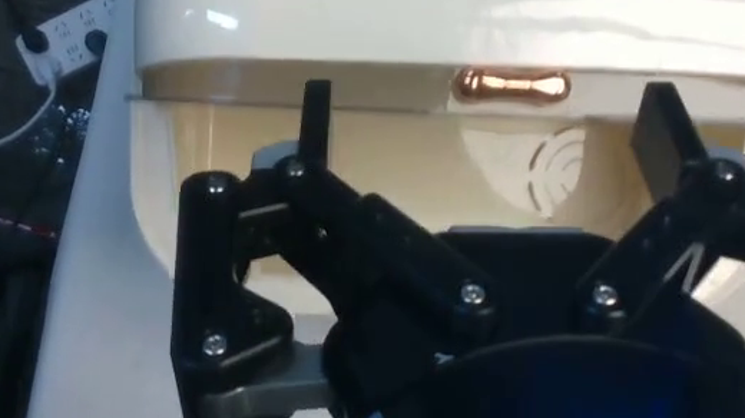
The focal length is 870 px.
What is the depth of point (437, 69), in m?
0.34
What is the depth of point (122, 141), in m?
0.61
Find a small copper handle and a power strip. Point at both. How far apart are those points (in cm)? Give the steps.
Small copper handle: pixel (469, 89), depth ≈ 36.4 cm
Power strip: pixel (68, 29), depth ≈ 136.0 cm
Gap in the image plane ≈ 55.4 cm
Depth gap = 136.0 - 36.4 = 99.6 cm
Total distance = √(gap in the image plane² + depth gap²) = √(55.4² + 99.6²) = 114.0 cm
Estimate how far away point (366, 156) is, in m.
0.61
